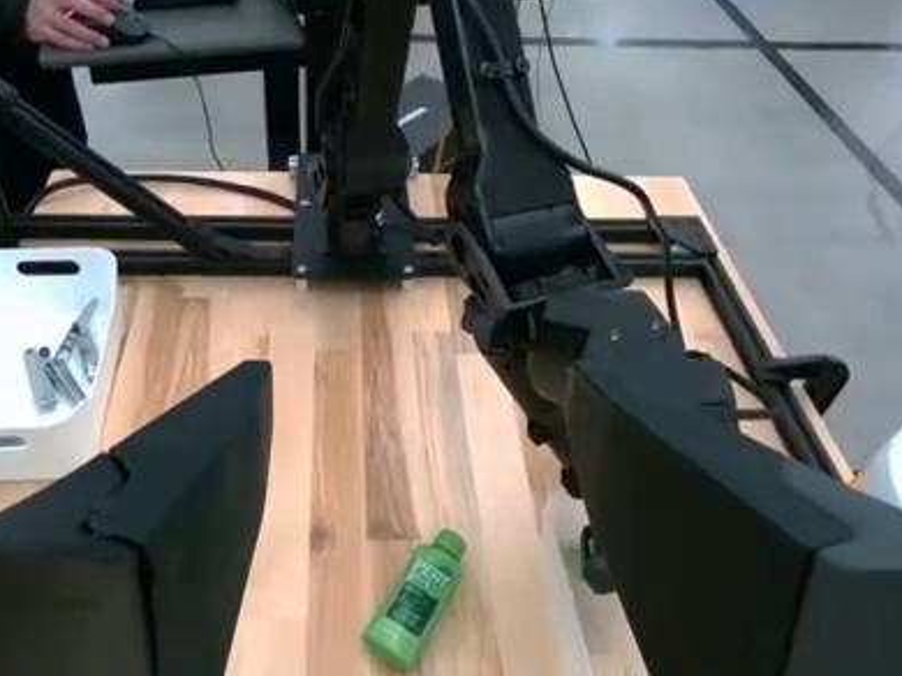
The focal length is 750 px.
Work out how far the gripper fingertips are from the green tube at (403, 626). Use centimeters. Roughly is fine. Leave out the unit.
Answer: 45
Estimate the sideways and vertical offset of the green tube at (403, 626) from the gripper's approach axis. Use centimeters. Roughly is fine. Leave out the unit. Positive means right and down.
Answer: [2, 34]
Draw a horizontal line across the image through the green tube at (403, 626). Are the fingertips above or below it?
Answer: above
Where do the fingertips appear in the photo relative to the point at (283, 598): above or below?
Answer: above
